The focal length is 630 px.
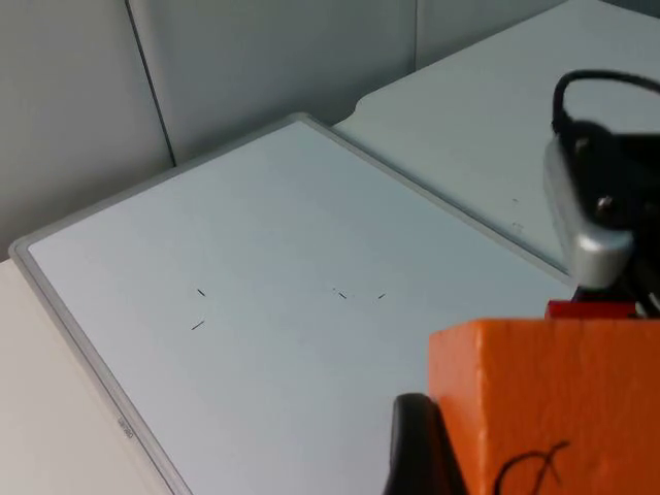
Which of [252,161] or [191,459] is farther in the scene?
[252,161]

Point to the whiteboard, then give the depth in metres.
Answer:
(258, 309), 0.587 metres

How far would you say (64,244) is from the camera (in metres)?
0.68

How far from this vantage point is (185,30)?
712 millimetres

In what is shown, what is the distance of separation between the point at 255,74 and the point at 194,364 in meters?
0.41

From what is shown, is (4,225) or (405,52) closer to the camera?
(4,225)

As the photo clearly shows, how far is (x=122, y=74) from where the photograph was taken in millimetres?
698

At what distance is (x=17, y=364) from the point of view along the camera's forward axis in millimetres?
571

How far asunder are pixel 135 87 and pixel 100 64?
0.153 ft

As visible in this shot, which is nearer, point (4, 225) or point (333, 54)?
point (4, 225)

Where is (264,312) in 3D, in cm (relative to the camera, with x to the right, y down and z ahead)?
(-6.4, 5.0, 58.3)

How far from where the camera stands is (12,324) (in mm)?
608

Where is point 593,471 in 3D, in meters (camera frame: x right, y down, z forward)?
(0.035, 0.029, 0.086)

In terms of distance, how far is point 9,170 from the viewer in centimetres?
68.3

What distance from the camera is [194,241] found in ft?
2.19

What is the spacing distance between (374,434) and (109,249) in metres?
0.35

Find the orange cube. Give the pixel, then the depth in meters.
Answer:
(546, 407), 0.087 meters

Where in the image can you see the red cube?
(594, 307)

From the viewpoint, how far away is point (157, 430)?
0.50 meters

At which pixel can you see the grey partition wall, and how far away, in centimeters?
[258, 71], 79.7 centimeters

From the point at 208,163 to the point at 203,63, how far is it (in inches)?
4.57
